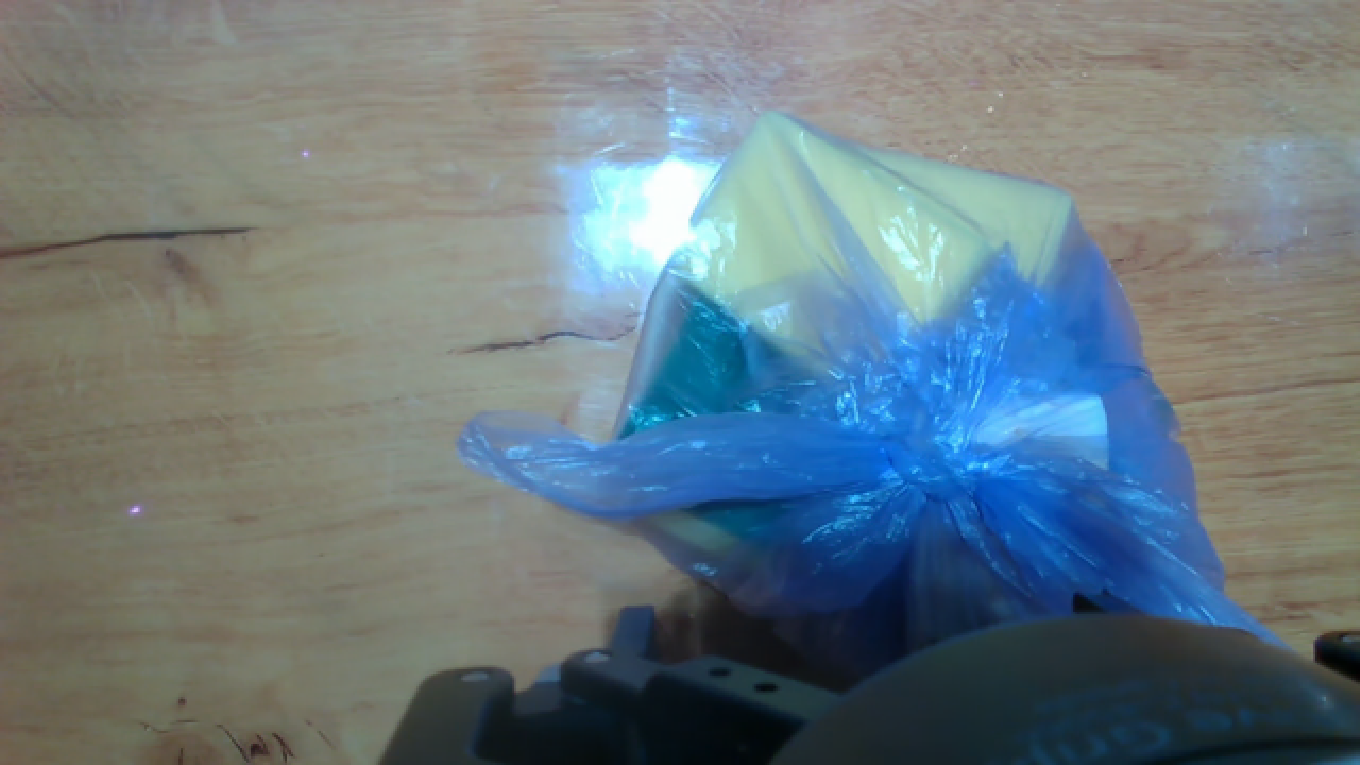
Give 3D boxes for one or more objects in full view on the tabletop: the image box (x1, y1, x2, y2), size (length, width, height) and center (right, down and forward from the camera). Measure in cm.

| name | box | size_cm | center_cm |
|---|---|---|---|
| blue plastic bag | [459, 117, 1275, 676] | [20.6, 18.1, 17.2] | [8.2, 1.5, 34.1] |

